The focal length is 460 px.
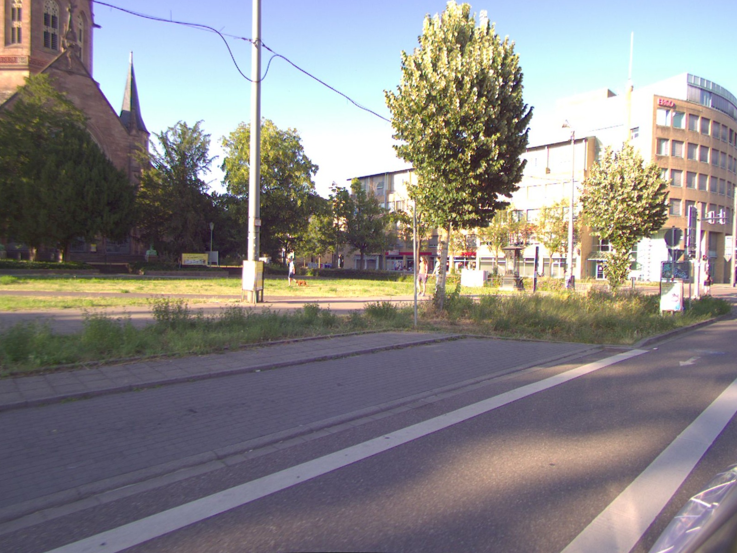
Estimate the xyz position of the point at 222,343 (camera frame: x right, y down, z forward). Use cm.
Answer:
(-242, 106, 741)

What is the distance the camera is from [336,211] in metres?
52.4

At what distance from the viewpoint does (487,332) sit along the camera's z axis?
35.2ft

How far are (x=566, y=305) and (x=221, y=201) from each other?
118 ft

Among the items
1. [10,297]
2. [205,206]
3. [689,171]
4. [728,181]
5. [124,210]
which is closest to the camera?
[10,297]

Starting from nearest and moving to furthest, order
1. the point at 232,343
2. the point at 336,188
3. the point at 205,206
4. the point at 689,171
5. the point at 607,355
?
1. the point at 232,343
2. the point at 607,355
3. the point at 205,206
4. the point at 336,188
5. the point at 689,171

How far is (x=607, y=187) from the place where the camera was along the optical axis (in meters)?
21.6

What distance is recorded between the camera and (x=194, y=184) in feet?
137

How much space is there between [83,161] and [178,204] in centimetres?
885

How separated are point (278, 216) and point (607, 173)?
3214 centimetres

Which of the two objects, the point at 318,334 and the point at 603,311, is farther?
the point at 603,311

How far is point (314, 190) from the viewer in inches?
1884

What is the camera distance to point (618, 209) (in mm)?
21318

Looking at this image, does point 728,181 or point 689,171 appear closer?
point 689,171

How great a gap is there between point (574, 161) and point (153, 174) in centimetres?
5813

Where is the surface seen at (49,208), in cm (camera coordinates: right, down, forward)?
(-2325, -477, 3176)

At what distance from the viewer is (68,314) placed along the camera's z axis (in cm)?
950

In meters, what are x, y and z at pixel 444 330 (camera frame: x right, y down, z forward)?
(1.65, 1.14, 10.14)

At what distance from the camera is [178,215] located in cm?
4117

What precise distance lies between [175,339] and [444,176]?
24.3 feet

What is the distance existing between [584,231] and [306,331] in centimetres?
6715

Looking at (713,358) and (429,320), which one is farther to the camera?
(429,320)

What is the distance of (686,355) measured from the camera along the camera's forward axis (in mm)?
8944
